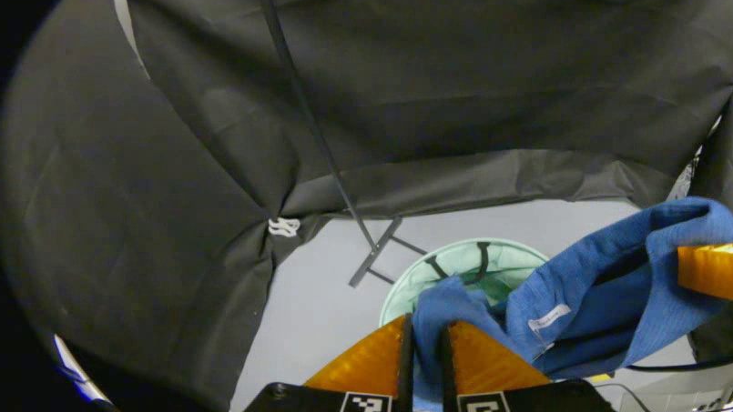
Prompt: How much distance separates the camera from pixel (561, 107)? In m, please. Reply in plain English.
Response: Roughly 0.533 metres from the viewpoint.

Prompt: Need depth of pixel (377, 262) from the camera. In m, please. Reply in plain English.
Response: The camera is 0.969 metres from pixel (377, 262).

Prompt: Between pixel (492, 279) and pixel (434, 171), which is nearer the lens? Reply in plain English.
Response: It looks like pixel (492, 279) is nearer.

